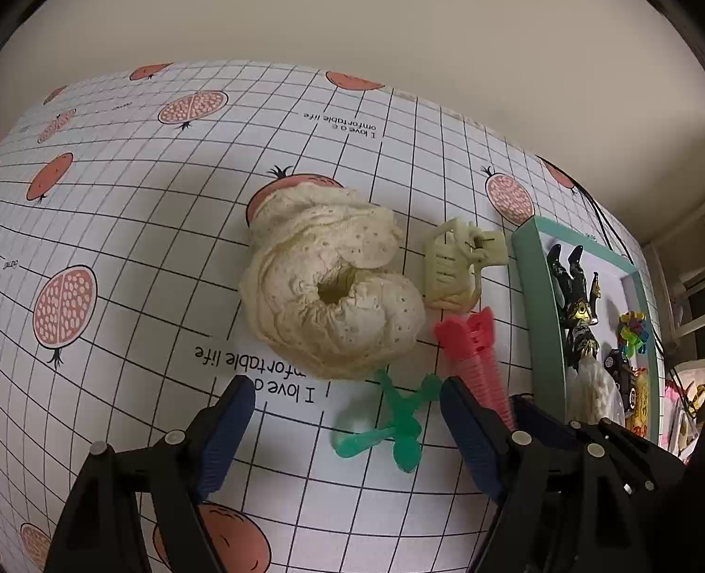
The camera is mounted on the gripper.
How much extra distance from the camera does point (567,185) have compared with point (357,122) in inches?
2.3

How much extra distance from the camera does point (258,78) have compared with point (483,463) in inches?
6.9

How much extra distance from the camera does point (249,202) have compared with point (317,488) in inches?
2.3

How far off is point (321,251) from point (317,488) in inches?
4.6

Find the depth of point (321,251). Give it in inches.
5.0

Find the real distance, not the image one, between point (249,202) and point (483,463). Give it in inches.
7.4

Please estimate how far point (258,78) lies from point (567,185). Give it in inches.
16.0

